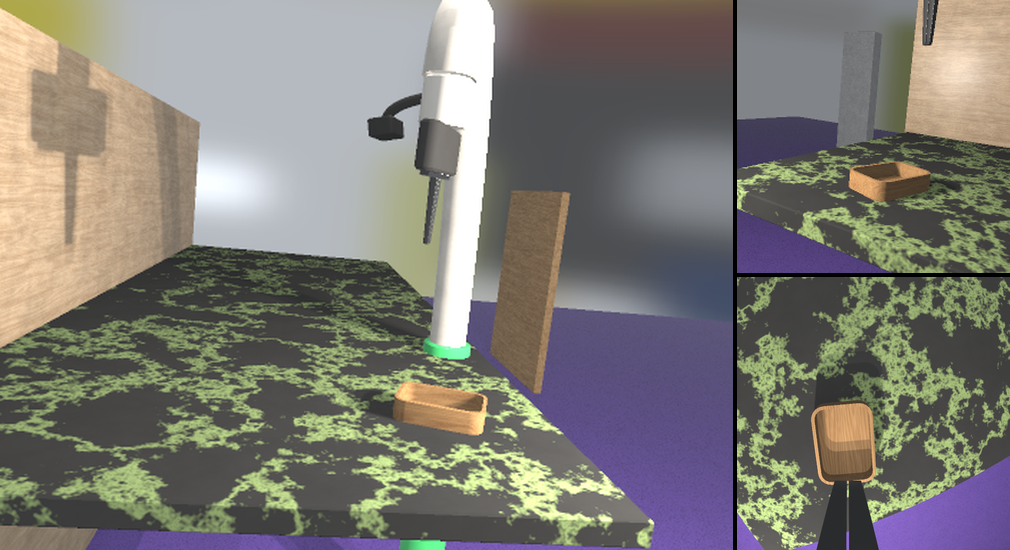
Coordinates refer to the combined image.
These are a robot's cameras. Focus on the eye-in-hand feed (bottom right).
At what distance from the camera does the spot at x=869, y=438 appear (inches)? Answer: 14.7in
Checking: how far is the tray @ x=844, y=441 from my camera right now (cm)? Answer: 37.2cm
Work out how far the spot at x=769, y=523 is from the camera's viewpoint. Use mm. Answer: 393mm
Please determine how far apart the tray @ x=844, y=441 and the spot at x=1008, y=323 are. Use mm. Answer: 338mm
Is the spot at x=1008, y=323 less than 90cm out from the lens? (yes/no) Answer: Yes
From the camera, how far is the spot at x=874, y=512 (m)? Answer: 0.407m
